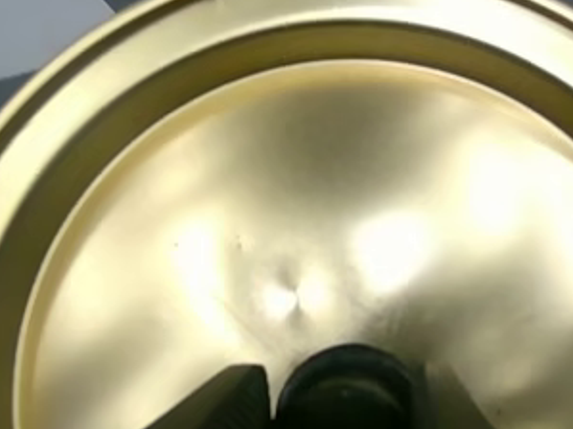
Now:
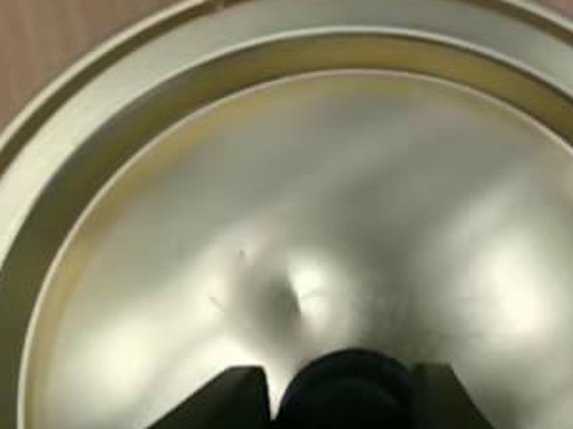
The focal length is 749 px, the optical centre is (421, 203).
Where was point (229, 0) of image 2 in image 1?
moved
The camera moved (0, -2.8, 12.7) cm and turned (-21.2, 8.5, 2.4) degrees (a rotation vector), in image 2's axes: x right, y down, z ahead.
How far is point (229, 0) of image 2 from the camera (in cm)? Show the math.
In image 1: it moved, so can't triangulate
Estimated depth: about 15.0 cm
